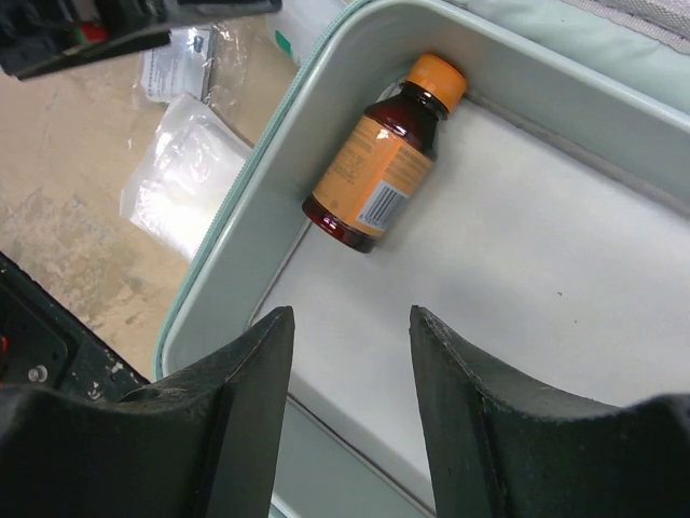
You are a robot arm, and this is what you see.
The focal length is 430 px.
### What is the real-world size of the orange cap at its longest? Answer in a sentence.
I'd put the orange cap at 3 cm.

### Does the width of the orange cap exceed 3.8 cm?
no

